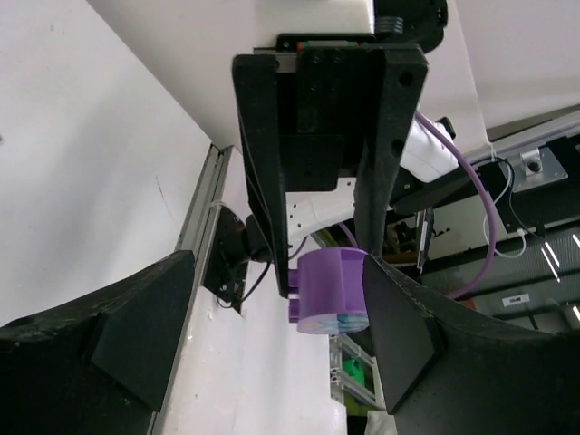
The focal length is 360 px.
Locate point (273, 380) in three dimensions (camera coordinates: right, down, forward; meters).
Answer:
(-0.034, 0.322, 0.716)

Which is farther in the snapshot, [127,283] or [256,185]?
[256,185]

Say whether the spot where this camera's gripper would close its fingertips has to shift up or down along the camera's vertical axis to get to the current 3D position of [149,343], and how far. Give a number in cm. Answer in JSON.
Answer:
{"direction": "down", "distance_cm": 2.0}

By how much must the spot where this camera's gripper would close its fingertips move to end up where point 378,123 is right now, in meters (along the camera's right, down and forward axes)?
(0.051, -0.066, 0.030)

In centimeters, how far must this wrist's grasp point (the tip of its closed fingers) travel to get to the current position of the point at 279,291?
4.9

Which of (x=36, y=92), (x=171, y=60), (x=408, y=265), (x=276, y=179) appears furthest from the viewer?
(x=408, y=265)

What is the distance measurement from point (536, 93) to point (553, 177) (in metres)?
0.19

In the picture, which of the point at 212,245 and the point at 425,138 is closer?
the point at 425,138

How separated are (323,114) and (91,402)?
168mm

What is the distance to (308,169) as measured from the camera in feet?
0.75

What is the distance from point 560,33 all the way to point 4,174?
91.5cm

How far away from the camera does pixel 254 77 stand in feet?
0.54

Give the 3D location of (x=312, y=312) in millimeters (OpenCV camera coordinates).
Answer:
(10, 43, 169)

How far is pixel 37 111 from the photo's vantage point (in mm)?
466

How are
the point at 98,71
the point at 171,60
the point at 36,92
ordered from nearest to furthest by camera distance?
the point at 36,92
the point at 98,71
the point at 171,60

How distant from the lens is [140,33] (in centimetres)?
68.7

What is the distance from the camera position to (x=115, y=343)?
85mm

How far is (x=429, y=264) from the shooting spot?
14.809 feet

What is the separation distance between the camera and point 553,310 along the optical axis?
4.13 meters

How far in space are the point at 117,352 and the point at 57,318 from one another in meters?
0.02

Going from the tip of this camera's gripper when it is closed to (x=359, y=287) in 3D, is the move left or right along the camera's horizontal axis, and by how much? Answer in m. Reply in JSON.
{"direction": "right", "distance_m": 0.039}

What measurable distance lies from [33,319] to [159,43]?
75.6cm

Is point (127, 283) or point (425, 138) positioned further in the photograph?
point (425, 138)

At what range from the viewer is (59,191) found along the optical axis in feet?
1.50

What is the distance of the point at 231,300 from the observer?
0.67 metres

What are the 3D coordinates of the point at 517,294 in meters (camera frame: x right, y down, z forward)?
(2.728, 0.892, 4.235)

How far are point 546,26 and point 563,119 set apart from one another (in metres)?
0.23
